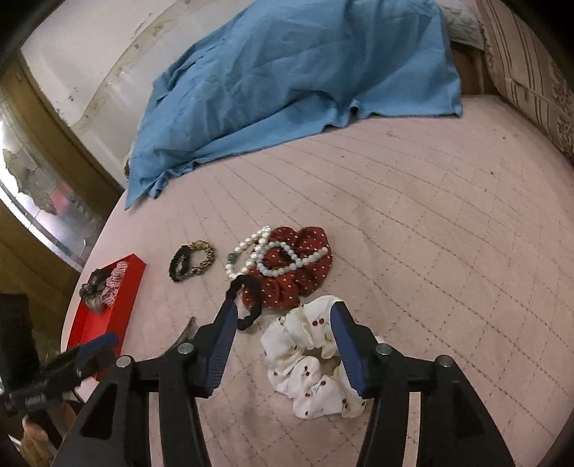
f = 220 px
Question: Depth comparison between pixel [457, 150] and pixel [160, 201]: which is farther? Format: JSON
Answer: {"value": "pixel [160, 201]"}

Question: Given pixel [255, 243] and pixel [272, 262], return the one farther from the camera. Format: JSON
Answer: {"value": "pixel [255, 243]"}

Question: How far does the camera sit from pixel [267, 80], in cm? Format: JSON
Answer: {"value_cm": 34.8}

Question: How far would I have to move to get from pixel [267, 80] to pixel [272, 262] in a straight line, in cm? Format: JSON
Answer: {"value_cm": 37.7}

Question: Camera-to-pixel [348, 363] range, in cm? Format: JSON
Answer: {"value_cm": 7.8}

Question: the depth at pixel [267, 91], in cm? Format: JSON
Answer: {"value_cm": 36.8}

